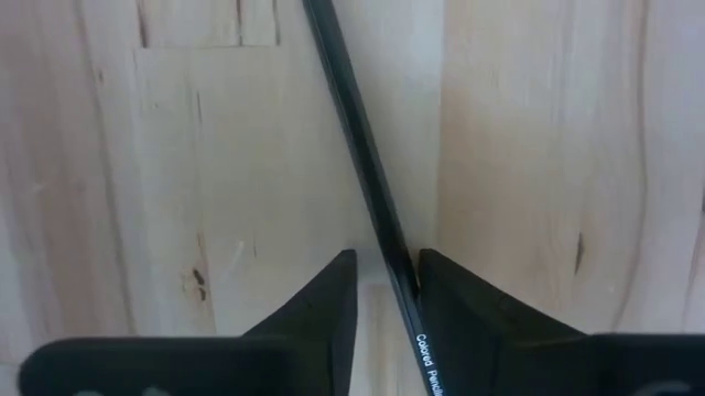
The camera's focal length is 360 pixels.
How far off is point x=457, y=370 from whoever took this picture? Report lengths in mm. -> From the lens, point x=457, y=370 is about 75 mm away.
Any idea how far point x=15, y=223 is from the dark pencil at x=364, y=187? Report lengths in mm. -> In the real scene, point x=15, y=223 and the dark pencil at x=364, y=187 are separated by 93 mm, point to point.
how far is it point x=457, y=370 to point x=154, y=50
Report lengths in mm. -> A string stretched from point x=457, y=370 to point x=154, y=50 would measure 98 mm.
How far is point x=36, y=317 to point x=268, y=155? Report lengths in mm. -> The distance from point x=36, y=317 to point x=268, y=155 is 84 mm.
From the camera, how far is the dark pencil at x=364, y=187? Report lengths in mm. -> The range from the camera to the dark pencil at x=364, y=187 is 88 mm.
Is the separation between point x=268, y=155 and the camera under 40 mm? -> No
